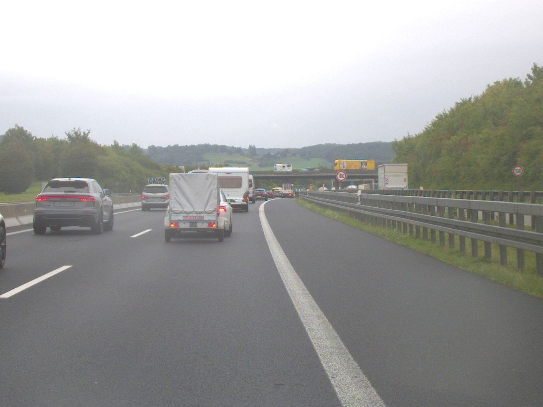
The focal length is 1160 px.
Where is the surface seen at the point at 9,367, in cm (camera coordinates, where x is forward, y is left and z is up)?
(965, 218, -136)

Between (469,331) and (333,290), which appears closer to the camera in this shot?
(469,331)

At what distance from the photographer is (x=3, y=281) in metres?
17.7

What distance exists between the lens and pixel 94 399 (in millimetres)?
8207

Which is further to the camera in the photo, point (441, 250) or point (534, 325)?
point (441, 250)

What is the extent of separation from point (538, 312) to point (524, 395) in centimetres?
560

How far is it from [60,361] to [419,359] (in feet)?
10.2

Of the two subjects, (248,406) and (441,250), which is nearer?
(248,406)

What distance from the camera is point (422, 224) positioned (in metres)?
33.7

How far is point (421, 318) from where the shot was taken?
13.4m

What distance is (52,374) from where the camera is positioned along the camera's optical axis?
922 centimetres

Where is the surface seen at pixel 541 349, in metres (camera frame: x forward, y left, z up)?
(10.95, -2.53, -1.36)

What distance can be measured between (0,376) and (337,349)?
10.3 feet

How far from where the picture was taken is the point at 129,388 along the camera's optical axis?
28.6ft

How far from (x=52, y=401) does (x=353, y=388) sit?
2.25 metres

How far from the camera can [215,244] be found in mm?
29276

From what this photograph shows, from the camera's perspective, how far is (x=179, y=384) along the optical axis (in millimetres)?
8839

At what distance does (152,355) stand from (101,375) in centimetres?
112

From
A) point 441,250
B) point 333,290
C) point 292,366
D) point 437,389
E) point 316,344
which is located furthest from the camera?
point 441,250

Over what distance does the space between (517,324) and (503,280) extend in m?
5.31

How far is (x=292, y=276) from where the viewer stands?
19101mm

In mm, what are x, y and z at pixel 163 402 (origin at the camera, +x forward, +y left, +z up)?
(8123, 754, -1383)

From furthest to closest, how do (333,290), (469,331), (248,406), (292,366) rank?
(333,290), (469,331), (292,366), (248,406)
